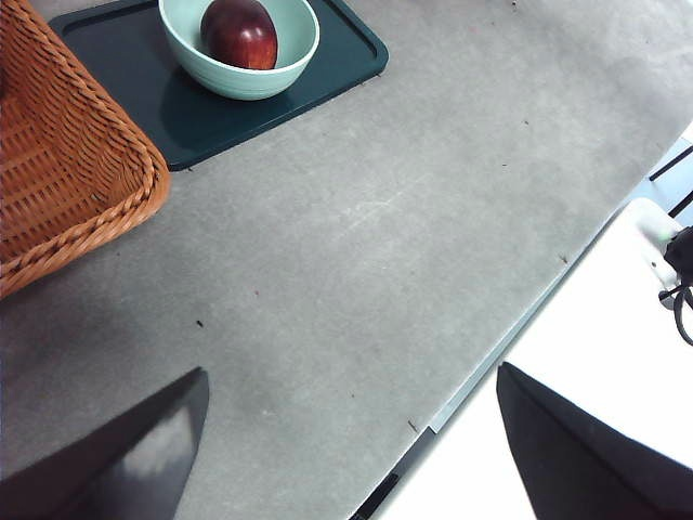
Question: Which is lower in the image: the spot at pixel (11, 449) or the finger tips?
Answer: the spot at pixel (11, 449)

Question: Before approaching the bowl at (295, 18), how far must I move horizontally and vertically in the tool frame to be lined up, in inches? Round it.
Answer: left: 2 in / up: 5 in

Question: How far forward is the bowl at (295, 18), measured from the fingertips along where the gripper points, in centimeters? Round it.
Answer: 35 cm

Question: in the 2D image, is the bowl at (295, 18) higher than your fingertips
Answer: yes

